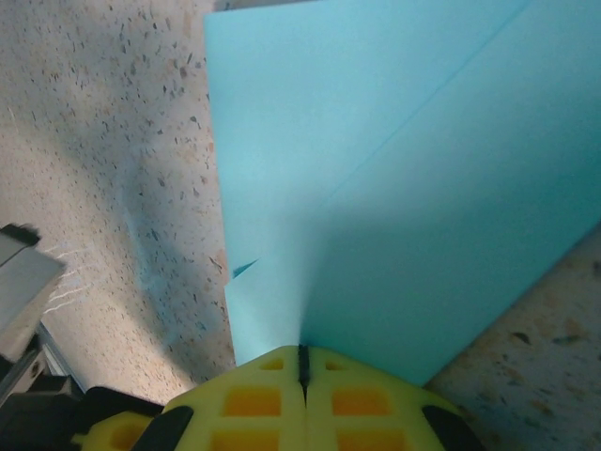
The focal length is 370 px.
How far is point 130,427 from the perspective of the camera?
12.1 centimetres

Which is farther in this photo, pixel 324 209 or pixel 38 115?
pixel 38 115

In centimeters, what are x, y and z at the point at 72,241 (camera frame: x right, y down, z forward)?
(-15.1, 0.8, 24.0)

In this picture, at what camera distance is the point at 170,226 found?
0.127 meters

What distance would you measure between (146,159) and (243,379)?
3.33 inches

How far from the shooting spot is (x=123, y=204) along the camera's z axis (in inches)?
6.00

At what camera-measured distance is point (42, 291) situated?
0.078 meters

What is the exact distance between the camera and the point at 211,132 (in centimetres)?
9.3

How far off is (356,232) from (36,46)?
18.5 cm

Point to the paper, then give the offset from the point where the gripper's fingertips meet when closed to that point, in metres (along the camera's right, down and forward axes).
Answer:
(393, 188), offset (0.014, -0.042, -0.030)

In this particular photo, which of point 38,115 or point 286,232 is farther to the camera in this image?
point 38,115

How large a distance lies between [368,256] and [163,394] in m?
0.180

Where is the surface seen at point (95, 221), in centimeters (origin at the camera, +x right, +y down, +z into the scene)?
(-10.7, -0.4, 18.9)

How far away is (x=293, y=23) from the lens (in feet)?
0.216

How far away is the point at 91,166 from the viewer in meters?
0.166

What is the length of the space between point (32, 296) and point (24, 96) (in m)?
0.193

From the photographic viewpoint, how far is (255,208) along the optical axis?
9.1 cm

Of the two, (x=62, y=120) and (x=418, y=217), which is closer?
(x=418, y=217)
